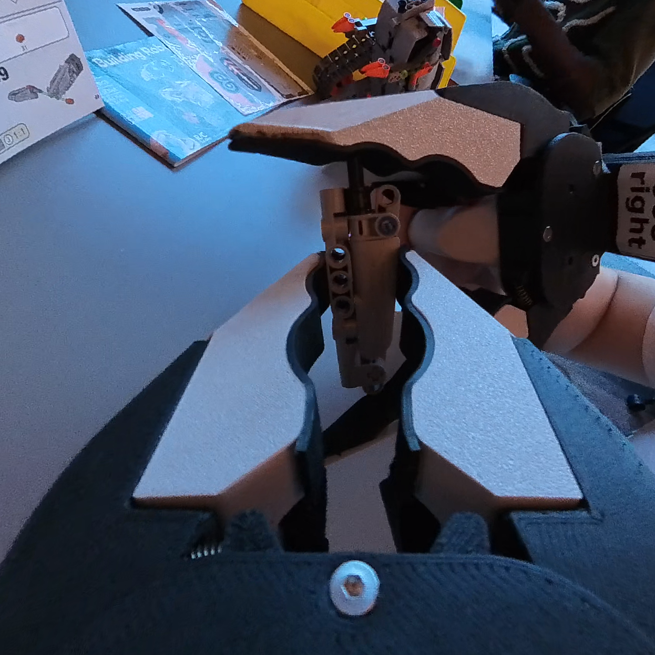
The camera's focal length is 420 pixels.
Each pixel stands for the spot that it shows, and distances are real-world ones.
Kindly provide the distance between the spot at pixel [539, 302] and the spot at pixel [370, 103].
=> Approximately 0.107 meters
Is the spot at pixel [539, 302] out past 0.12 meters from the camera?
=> Yes
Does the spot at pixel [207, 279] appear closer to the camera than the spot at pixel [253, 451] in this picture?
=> No
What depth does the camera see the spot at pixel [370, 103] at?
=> Approximately 0.117 meters
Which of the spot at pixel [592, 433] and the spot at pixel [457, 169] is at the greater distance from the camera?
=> The spot at pixel [457, 169]
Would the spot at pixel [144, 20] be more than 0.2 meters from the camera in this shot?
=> Yes
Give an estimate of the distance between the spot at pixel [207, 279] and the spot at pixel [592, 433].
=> Approximately 0.279 meters
